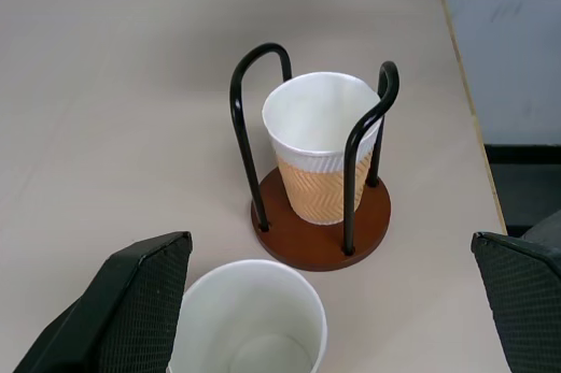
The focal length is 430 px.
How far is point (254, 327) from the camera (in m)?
0.260
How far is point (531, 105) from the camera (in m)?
0.949
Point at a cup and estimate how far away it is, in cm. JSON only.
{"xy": [311, 112], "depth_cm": 28.6}
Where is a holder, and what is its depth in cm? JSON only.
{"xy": [302, 244], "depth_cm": 30.4}
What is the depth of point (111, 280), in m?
0.072
